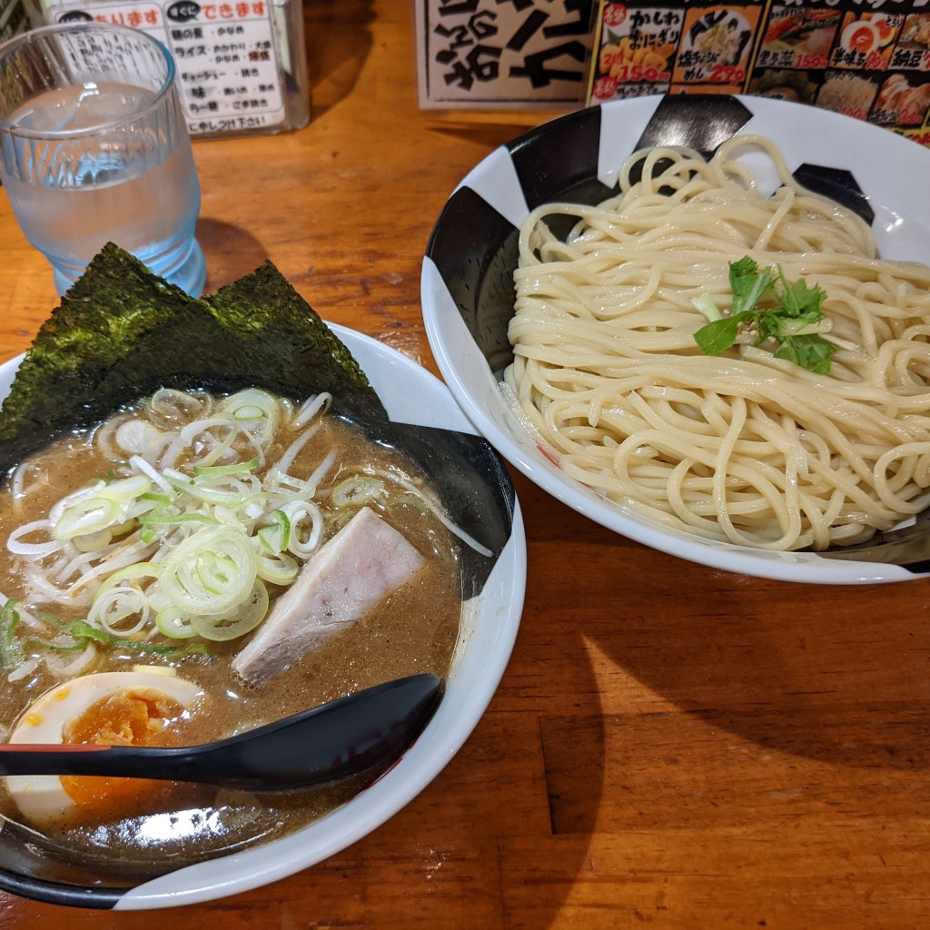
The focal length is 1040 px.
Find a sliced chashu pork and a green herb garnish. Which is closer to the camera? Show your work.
Sliced chashu pork: at (331, 594), depth ≈ 33.7 cm
Green herb garnish: at (770, 316), depth ≈ 38.3 cm
Compare the depths: 33.7 < 38.3
Closer: sliced chashu pork
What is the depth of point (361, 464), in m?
0.380
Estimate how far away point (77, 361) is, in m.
0.378
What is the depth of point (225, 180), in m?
0.529
